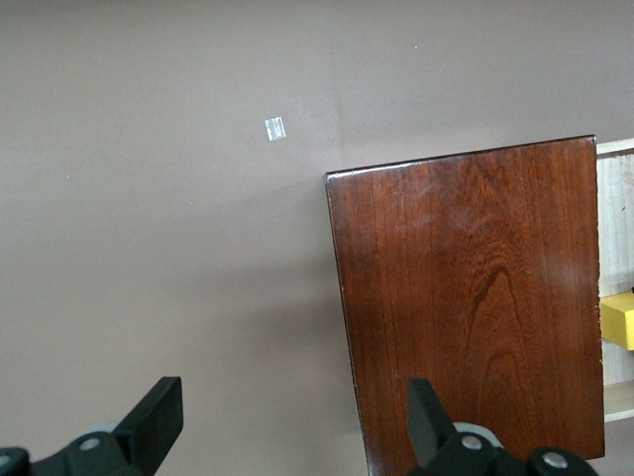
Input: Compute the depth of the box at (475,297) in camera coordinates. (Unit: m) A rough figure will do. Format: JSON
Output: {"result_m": 0.38}
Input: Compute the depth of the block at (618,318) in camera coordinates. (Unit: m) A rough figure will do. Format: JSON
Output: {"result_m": 0.44}
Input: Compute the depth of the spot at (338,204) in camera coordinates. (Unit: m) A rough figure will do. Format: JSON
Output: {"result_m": 0.36}
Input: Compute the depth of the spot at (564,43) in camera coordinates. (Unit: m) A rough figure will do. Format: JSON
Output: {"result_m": 0.54}
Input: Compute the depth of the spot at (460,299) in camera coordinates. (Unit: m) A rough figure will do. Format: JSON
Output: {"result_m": 0.38}
